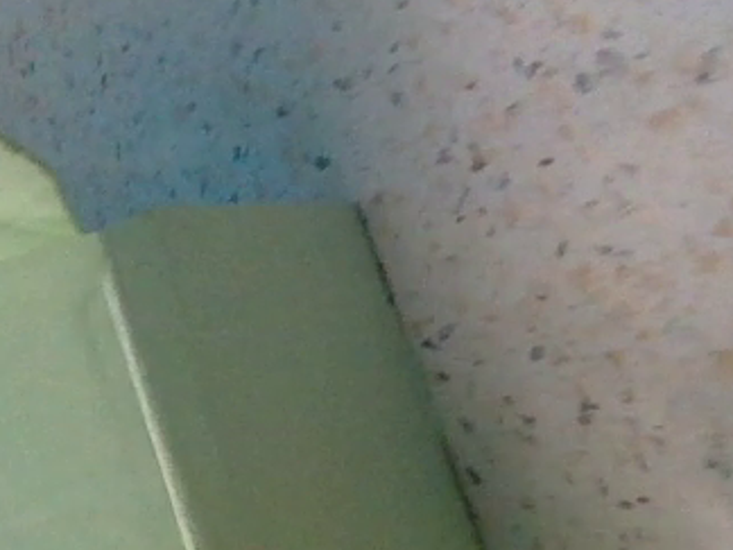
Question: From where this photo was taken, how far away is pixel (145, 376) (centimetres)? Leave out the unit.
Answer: 10.1

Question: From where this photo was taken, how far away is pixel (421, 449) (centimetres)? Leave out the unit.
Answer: 12.6

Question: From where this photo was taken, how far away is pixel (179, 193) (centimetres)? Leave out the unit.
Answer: 16.8

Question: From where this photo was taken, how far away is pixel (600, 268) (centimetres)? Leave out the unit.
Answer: 10.6

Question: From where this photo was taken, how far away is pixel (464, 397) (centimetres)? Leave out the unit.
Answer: 12.5

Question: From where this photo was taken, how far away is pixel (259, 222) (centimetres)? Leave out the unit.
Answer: 11.9

